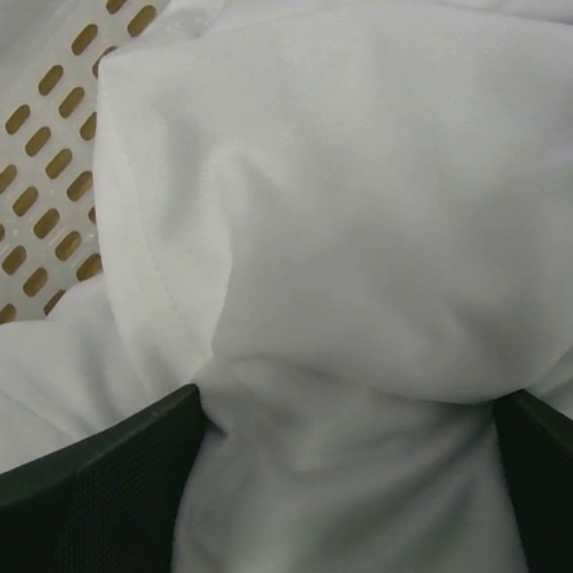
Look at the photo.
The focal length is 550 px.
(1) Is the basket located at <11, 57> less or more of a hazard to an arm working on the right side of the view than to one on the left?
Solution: Less.
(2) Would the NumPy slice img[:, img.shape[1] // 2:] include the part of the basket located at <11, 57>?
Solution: No.
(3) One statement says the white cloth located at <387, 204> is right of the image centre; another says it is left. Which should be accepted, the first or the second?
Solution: The first.
